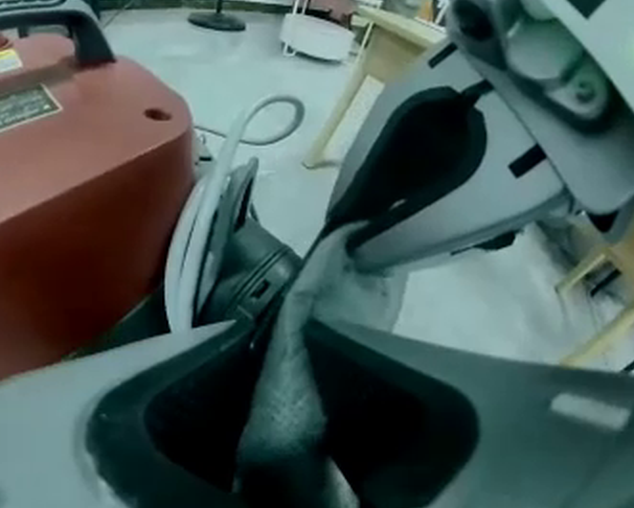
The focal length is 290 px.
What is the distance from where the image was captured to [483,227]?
9.6 cm

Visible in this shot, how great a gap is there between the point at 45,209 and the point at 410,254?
128 millimetres

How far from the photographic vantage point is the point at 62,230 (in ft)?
0.217

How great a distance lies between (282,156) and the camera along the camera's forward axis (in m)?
0.836

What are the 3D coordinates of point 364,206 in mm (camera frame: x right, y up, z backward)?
(25, 24, -149)

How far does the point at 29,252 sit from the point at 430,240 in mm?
134

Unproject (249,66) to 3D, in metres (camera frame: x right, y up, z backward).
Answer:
(-0.314, 0.907, -1.175)

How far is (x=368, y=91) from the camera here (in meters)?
1.383

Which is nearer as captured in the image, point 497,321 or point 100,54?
point 100,54

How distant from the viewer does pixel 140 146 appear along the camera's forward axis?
8.2 cm

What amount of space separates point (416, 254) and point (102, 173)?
0.117 m

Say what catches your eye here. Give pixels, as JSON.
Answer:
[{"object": "grey dust bag", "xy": [295, 464]}]

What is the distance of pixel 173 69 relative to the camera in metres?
0.943

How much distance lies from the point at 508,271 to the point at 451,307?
1.072 ft

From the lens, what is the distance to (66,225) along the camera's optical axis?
0.066 metres

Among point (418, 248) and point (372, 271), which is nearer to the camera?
point (418, 248)

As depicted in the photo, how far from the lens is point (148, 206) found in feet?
0.306

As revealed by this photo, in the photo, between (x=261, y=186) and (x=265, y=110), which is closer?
(x=261, y=186)
